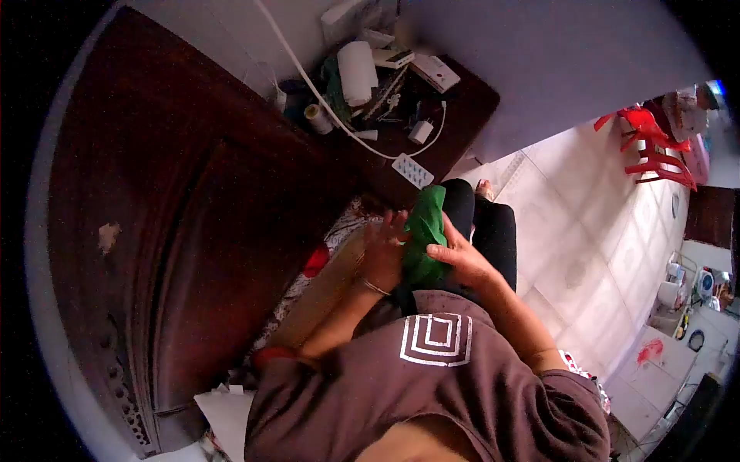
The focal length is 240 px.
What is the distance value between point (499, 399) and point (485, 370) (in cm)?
4.5

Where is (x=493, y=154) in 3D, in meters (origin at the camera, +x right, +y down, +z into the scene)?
(0.538, -0.458, 1.072)

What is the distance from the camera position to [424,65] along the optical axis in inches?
18.89

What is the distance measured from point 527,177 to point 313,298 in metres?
1.197

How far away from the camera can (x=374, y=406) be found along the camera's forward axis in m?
0.197

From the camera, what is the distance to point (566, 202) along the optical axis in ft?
3.662

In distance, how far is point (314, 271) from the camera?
595 millimetres

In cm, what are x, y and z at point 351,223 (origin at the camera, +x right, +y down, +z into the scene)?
(-9.2, -4.9, 58.3)

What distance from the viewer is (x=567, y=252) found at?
1174mm

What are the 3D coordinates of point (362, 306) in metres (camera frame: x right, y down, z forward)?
(-0.041, 0.101, 0.370)

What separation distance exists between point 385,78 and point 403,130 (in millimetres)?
149

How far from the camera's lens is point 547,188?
1.109 metres

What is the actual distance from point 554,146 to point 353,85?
1.248 metres

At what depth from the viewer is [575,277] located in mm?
1195

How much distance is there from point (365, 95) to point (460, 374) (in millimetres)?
486

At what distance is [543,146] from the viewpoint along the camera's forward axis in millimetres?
1052

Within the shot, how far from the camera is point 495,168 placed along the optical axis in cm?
107.5
